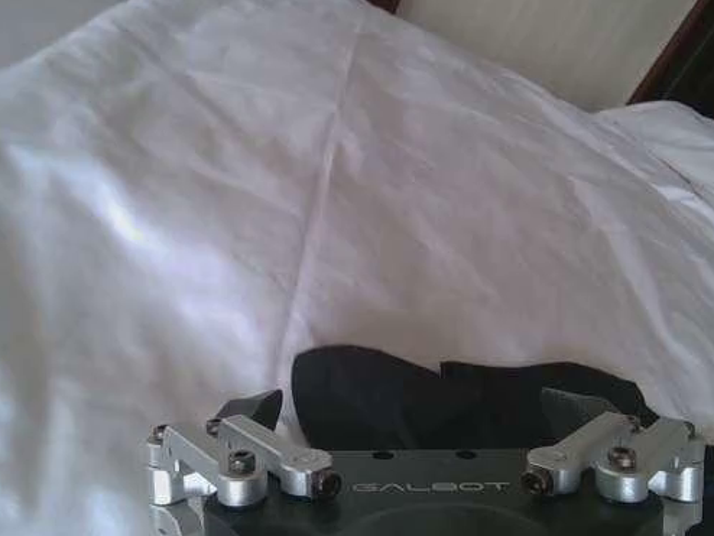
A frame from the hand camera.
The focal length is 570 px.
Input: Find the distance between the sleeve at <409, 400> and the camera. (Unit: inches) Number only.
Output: 12.4
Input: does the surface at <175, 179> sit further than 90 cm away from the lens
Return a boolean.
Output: false
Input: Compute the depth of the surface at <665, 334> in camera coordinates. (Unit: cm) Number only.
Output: 58.1
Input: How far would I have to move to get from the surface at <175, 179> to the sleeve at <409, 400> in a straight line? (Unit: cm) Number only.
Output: 24.9
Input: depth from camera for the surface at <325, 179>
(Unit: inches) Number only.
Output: 20.6
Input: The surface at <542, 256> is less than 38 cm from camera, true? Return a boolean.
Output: false
